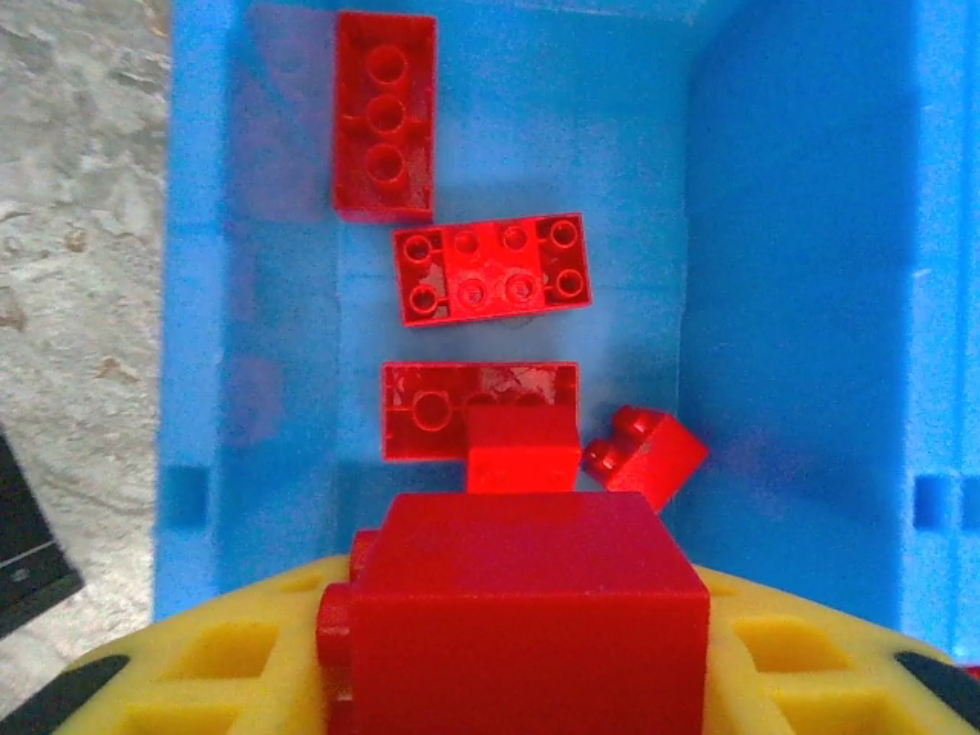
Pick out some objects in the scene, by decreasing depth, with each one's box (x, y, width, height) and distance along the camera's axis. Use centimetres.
- black plastic part: [0, 430, 83, 209], 19.3 cm
- blue plastic bin: [156, 0, 824, 660], 16.7 cm

